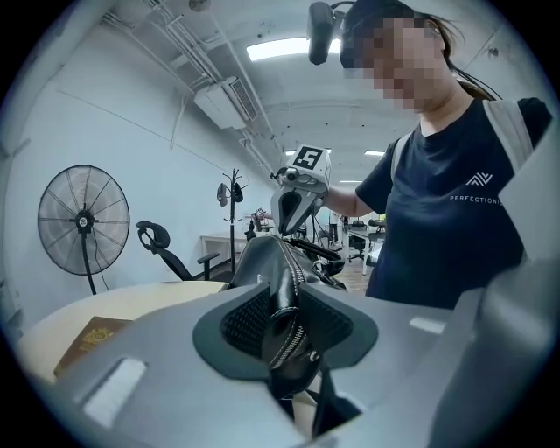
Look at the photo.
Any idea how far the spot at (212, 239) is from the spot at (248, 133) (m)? roughly 2.30 meters
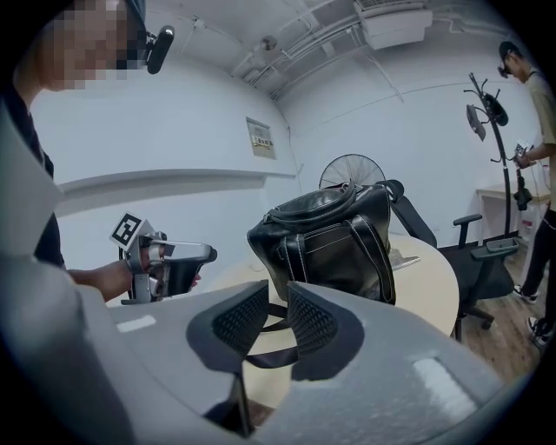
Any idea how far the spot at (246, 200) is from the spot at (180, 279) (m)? roughly 1.27 meters
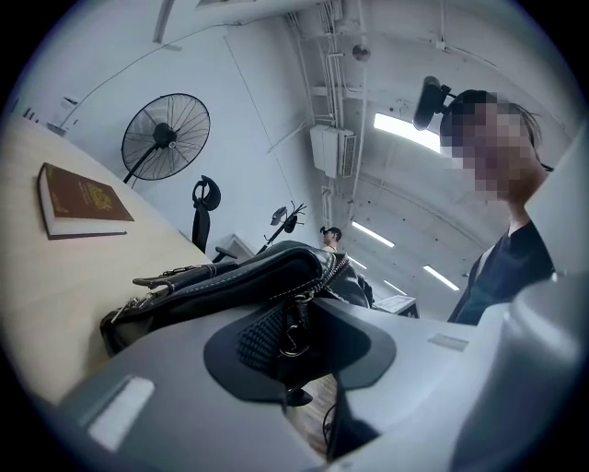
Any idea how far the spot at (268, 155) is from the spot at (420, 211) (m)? roughly 3.27 meters
